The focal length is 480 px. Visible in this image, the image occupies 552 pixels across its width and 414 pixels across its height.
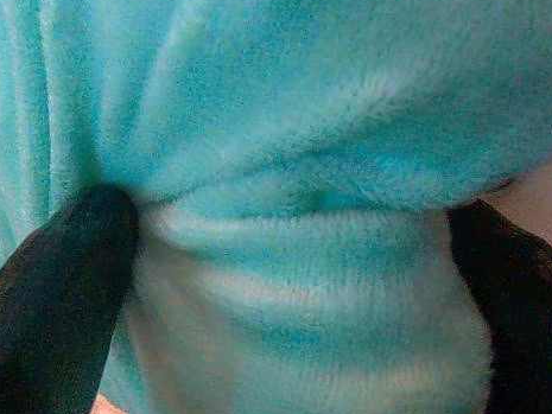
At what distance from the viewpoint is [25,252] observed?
71mm

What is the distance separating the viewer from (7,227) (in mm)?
107

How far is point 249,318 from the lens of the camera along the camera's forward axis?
0.070 m

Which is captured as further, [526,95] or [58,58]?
[58,58]

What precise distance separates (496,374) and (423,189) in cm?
3.0

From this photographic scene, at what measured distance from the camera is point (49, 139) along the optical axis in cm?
9.1

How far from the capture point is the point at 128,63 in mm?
74

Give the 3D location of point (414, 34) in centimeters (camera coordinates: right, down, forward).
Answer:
(1.5, -1.9, 5.3)

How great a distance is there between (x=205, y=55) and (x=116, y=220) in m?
0.034

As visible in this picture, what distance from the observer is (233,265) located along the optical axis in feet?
0.236

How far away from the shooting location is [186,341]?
0.083 m

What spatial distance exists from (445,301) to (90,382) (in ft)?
0.178

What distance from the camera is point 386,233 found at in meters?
0.061

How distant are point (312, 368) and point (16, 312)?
3.9 cm

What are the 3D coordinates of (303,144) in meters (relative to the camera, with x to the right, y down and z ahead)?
(0.003, -0.008, 0.060)

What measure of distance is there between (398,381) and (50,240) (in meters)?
0.054

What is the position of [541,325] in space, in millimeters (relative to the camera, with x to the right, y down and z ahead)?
(35, 16, 67)

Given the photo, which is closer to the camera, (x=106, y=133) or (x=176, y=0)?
(x=176, y=0)

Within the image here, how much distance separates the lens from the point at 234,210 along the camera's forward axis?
0.069 metres

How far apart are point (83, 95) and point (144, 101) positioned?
1.5 centimetres
